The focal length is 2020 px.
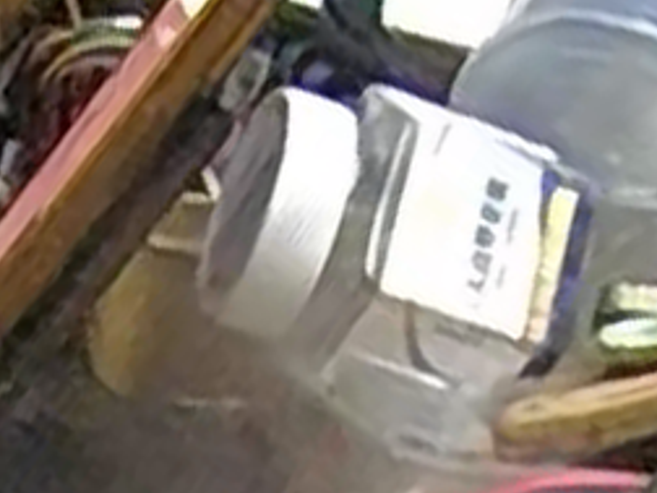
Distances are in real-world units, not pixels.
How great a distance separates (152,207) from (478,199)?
0.070m

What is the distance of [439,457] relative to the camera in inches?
16.23

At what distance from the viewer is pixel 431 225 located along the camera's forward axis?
0.429 metres

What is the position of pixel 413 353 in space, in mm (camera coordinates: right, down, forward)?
(17, 22, 422)

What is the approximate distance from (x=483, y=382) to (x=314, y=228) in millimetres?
50

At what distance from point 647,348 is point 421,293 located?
0.164 feet

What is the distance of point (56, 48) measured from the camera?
0.546 meters

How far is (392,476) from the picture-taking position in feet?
1.373

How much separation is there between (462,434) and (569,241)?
4.7 cm

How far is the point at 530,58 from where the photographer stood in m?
0.477

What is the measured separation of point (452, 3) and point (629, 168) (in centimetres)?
6.8

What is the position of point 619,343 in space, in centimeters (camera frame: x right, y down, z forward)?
(6.2, 2.0, 43.9)

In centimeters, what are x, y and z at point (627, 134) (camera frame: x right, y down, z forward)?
(6.8, -2.6, 47.2)

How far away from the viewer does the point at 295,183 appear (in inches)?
17.15

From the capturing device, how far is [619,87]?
460 mm

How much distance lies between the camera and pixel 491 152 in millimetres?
441

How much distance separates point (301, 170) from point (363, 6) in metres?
0.073

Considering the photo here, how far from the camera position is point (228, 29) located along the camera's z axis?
0.395 m
